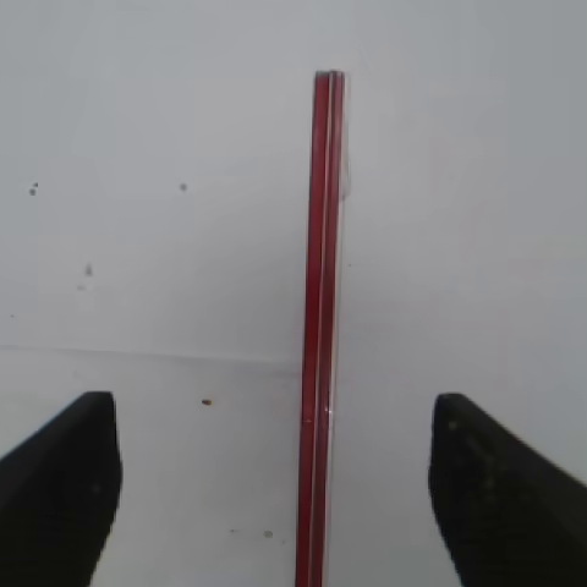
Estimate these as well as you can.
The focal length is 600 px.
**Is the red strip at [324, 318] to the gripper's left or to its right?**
right

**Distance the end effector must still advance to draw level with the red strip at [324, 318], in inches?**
about 3.8 in

